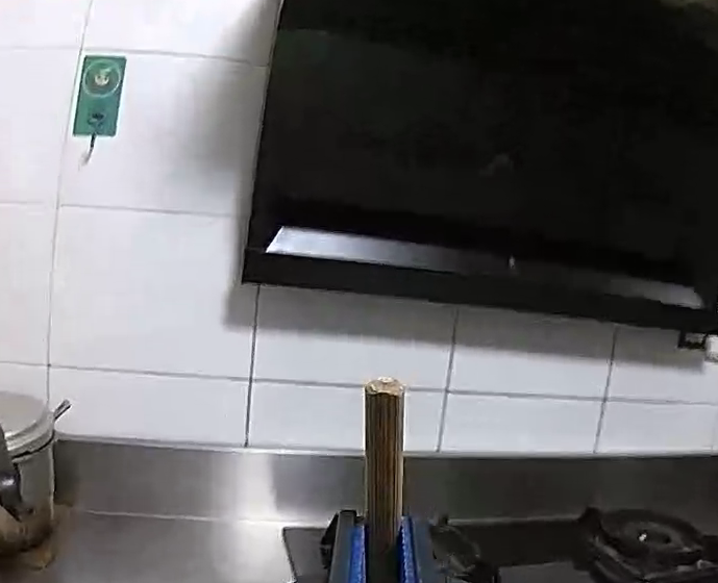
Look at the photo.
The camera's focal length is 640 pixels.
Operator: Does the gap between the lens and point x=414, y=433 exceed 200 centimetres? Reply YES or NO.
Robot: NO.
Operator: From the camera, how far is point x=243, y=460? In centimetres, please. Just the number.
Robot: 97.9
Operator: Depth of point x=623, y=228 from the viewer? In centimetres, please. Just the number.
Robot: 103.5
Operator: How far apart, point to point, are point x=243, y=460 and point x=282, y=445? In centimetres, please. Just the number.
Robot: 7.2
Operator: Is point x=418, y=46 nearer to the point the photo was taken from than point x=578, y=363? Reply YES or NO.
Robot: YES.
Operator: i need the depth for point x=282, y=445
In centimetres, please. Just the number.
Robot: 101.4
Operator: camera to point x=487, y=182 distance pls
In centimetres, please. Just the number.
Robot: 97.1
